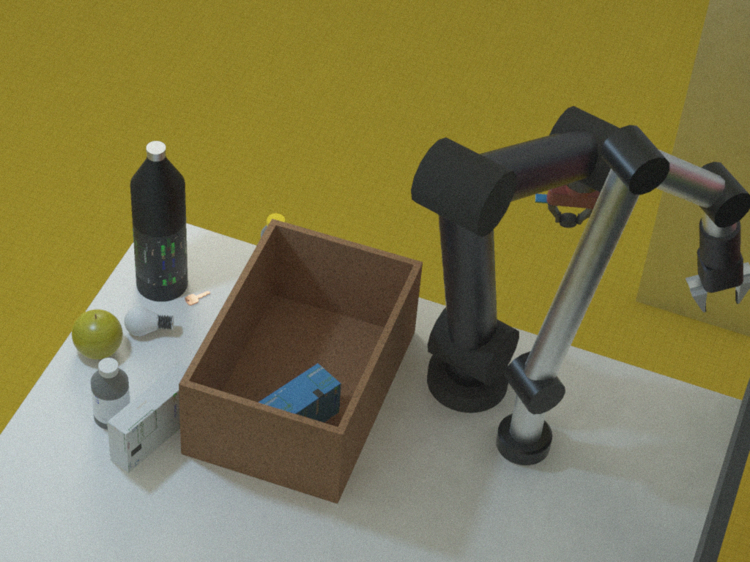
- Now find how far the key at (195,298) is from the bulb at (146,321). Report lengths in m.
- 0.12 m
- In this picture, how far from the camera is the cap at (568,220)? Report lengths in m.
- 2.88 m
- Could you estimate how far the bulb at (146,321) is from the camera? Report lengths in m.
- 2.83 m
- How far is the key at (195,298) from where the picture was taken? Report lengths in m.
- 2.92 m
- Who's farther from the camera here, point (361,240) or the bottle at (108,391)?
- Point (361,240)
